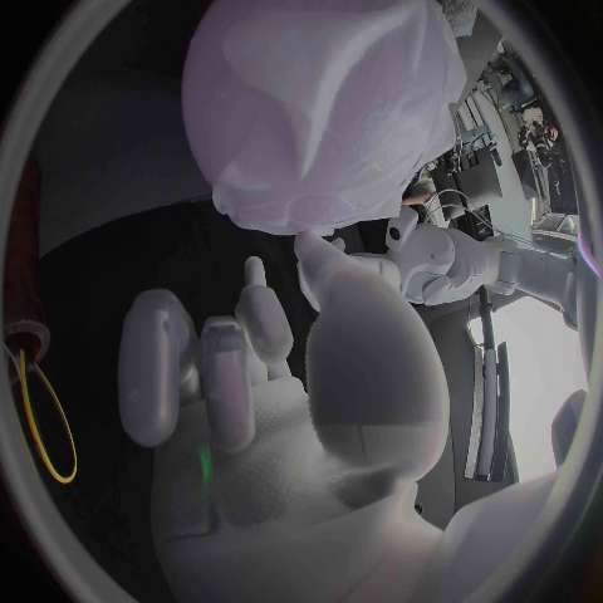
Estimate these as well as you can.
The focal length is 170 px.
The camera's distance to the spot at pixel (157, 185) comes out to 14.7 centimeters.
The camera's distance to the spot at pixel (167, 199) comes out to 17.6 centimeters.
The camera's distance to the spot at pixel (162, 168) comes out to 13.6 centimeters.
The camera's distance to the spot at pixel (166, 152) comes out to 12.3 centimeters.
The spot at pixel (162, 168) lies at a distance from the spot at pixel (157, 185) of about 2.1 centimeters.
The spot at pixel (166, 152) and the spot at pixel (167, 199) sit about 6.6 centimeters from each other.
